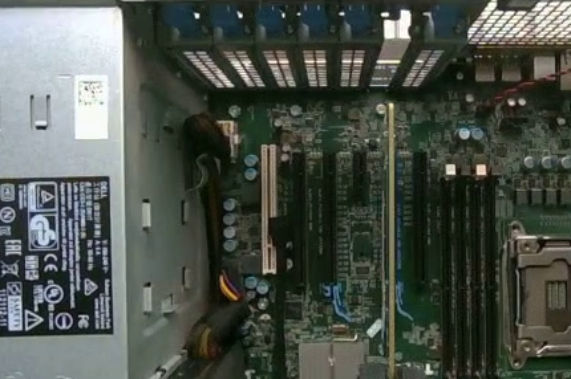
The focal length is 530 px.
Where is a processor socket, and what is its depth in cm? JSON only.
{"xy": [557, 301], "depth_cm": 36.2}
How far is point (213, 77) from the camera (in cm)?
31.6
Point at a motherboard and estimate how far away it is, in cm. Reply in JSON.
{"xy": [489, 252], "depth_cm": 36.0}
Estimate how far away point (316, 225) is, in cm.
35.8
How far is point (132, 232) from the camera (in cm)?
21.9
